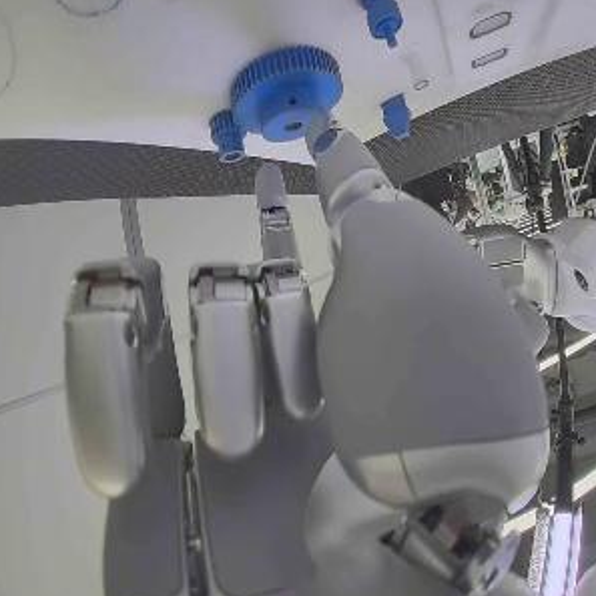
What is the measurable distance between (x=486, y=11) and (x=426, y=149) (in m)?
0.308

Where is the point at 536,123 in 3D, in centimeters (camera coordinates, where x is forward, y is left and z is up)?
(31.4, -42.3, 23.2)

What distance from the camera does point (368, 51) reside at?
0.373 feet

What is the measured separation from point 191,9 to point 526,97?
35.3 centimetres

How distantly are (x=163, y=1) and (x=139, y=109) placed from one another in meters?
0.064

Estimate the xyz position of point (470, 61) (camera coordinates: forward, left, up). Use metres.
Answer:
(0.118, -0.107, 0.116)

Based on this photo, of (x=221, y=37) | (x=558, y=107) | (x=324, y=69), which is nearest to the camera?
(x=221, y=37)

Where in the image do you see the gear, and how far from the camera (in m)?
(285, 91), 0.114 m

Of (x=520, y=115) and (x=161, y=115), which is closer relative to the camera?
(x=161, y=115)

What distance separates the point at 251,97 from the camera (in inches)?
4.50

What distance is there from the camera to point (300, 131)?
0.141 m

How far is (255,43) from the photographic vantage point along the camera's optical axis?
0.310 ft

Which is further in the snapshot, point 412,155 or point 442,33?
point 412,155

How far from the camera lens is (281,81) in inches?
4.27

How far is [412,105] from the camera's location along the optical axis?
0.190 meters

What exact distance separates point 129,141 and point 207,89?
66 millimetres

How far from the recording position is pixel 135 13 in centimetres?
6.1

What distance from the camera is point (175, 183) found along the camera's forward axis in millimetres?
254
